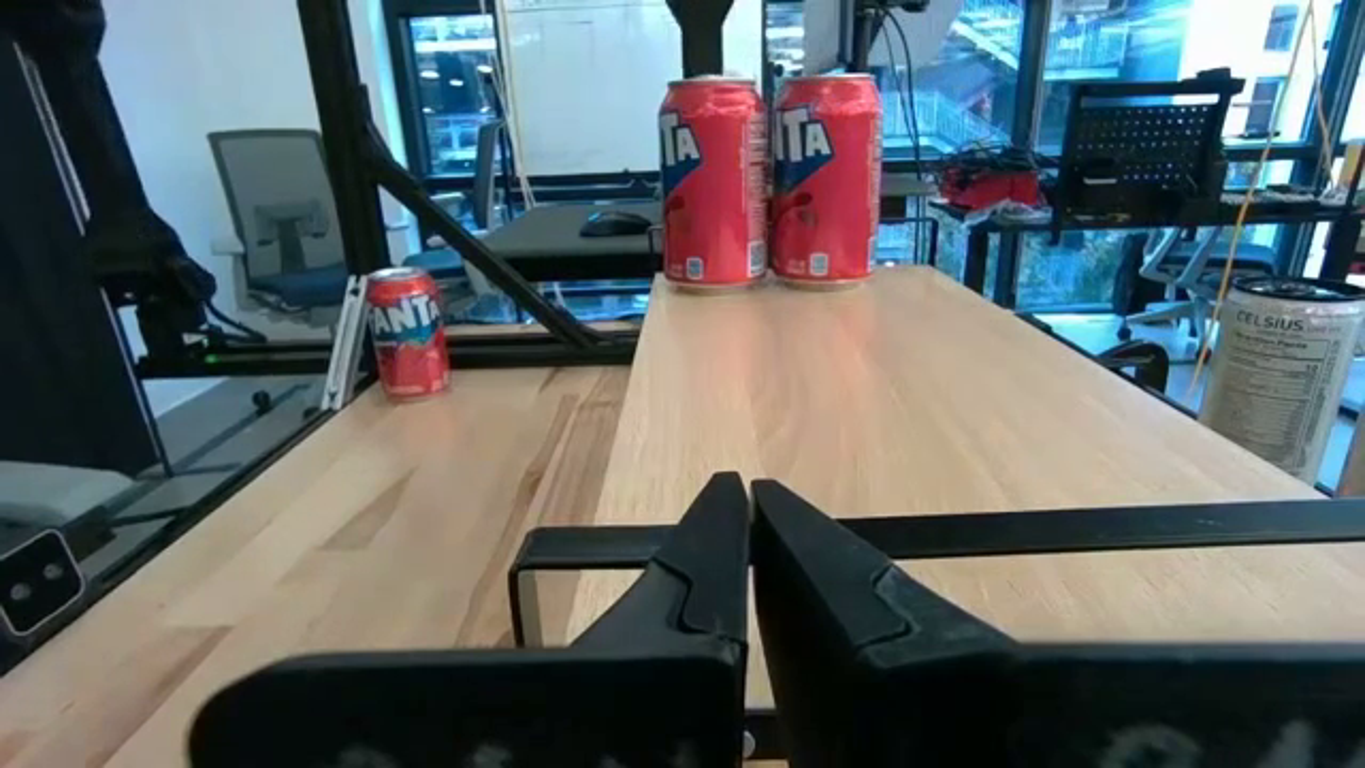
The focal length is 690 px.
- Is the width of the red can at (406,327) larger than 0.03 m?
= yes
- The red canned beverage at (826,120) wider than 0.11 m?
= no
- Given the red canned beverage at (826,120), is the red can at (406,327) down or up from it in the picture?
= down
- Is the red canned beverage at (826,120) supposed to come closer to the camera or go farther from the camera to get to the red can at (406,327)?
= farther
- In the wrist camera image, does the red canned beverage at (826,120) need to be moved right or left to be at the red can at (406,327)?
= left
